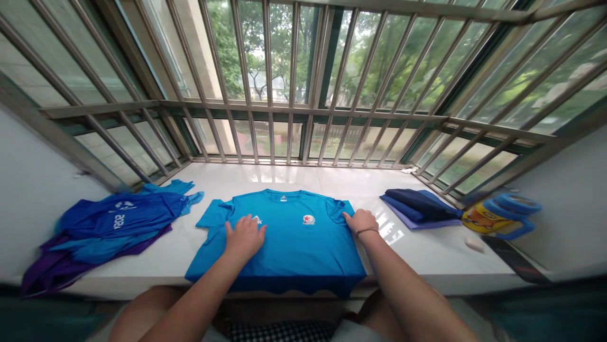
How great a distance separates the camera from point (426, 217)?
1.964 feet

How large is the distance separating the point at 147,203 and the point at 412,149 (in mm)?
1435

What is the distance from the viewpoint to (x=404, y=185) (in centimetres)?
90.6

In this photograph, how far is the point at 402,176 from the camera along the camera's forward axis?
0.96 metres

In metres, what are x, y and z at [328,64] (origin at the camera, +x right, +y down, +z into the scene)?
(0.124, -0.572, 0.623)

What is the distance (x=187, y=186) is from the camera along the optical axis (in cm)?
70.5

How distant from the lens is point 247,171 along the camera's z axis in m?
0.99

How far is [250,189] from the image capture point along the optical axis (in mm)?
1063

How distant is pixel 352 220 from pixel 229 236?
406 millimetres

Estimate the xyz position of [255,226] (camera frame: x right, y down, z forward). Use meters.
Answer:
(-0.140, 0.253, 0.469)

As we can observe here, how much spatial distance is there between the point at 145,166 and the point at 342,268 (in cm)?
222.2

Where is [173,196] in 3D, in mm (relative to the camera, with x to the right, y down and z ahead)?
(-536, 171, 626)

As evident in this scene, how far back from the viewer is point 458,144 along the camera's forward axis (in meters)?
0.72

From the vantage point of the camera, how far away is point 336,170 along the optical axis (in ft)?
3.33

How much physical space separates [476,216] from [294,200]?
28.47 inches

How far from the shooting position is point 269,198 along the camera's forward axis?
67.5 cm
